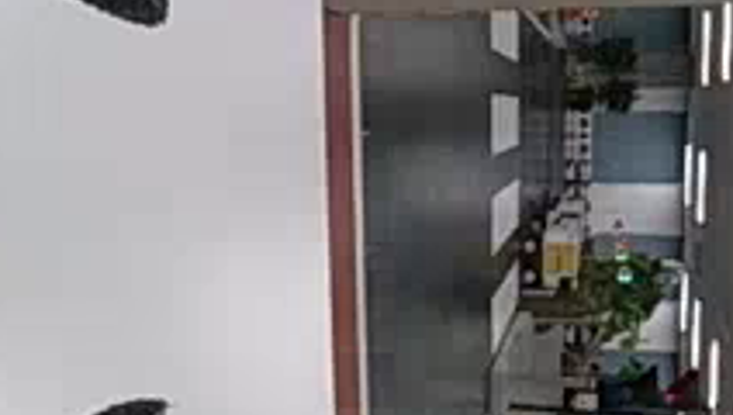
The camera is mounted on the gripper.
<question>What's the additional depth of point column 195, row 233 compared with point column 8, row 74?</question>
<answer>0.127 metres.</answer>
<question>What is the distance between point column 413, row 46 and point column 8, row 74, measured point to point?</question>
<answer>3.808 metres.</answer>
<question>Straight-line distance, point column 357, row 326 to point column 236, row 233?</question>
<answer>2.764 metres.</answer>
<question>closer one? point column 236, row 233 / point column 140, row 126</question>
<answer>Point column 140, row 126.</answer>
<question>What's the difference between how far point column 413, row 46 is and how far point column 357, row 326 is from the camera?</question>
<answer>0.810 metres.</answer>
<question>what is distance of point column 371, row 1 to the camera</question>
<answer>2.636 metres.</answer>
